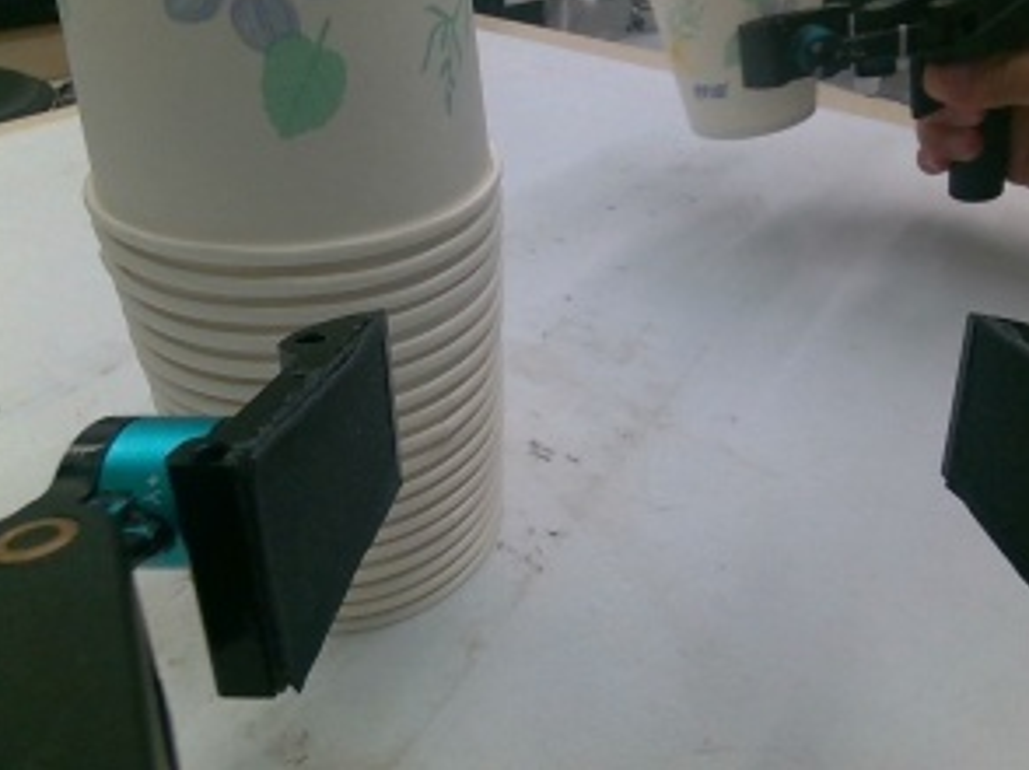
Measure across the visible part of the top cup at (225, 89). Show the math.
True span ≈ 6.0 cm
Endpoints: (78, 89), (477, 89)
Span in pixels = 477 − 78 = 399 px
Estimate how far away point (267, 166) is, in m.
0.111
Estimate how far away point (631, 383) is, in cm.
24.8
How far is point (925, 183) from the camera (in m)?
0.415
